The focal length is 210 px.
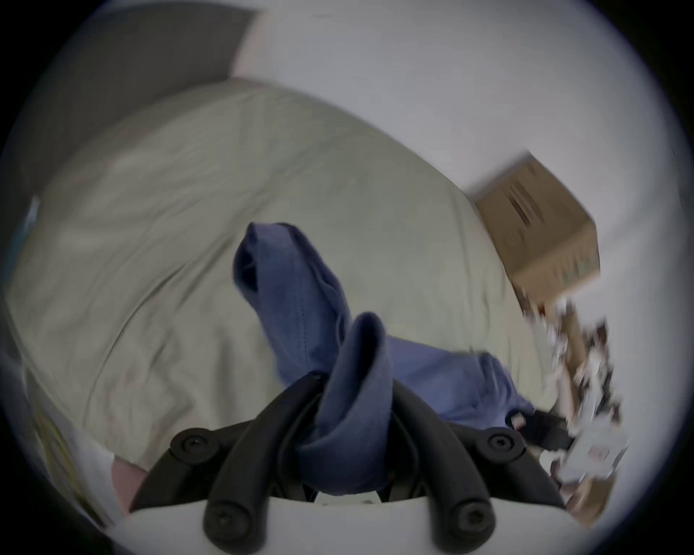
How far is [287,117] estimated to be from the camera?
498 millimetres

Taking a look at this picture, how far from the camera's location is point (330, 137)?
533 mm

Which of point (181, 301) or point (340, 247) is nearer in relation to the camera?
point (181, 301)

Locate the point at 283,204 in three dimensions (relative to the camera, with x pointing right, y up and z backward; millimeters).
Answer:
(-103, 120, -310)

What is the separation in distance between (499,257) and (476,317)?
58.5 centimetres

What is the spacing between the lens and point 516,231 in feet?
2.395

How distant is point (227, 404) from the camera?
0.510 feet

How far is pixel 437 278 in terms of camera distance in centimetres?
41.2

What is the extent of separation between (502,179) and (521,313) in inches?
30.43

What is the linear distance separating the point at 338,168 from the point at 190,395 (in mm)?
500

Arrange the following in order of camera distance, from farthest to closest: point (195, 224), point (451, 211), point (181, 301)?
point (451, 211)
point (195, 224)
point (181, 301)

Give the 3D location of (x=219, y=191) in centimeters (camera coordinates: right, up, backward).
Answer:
(-19.9, 13.6, -26.4)

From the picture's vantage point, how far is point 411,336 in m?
0.301

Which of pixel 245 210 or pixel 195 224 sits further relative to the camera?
pixel 245 210

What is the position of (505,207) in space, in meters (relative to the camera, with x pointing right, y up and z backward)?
(0.817, 0.367, -0.817)

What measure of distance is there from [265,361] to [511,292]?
2.843 feet

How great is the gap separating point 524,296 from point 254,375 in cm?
109.0

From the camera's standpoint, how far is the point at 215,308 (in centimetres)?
19.4

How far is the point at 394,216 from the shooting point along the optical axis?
17.66 inches

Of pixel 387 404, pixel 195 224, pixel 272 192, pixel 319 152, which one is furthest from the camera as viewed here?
pixel 319 152

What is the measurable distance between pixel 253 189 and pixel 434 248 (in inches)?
16.12

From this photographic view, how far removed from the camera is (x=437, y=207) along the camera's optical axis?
621 millimetres

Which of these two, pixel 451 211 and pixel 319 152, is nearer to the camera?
pixel 319 152
